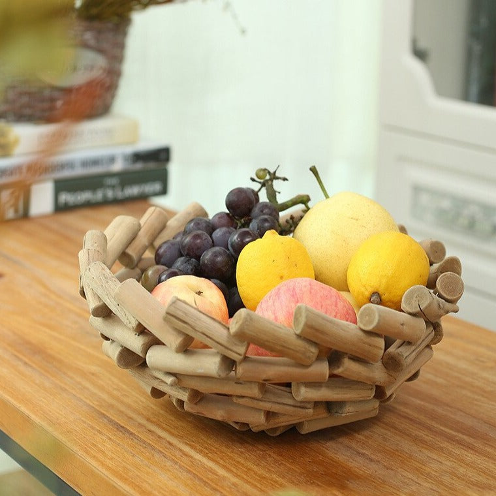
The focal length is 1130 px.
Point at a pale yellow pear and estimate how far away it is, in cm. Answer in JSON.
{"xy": [340, 233], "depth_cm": 96.2}
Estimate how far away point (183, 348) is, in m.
0.798
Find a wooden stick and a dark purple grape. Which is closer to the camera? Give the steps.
Wooden stick: at (337, 333), depth ≈ 78.8 cm
Dark purple grape: at (217, 263), depth ≈ 92.6 cm
Comparison: 78.8 < 92.6
Closer: wooden stick
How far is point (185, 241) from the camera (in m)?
0.948
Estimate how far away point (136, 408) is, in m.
0.947
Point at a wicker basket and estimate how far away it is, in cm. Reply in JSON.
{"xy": [238, 380], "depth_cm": 81.0}
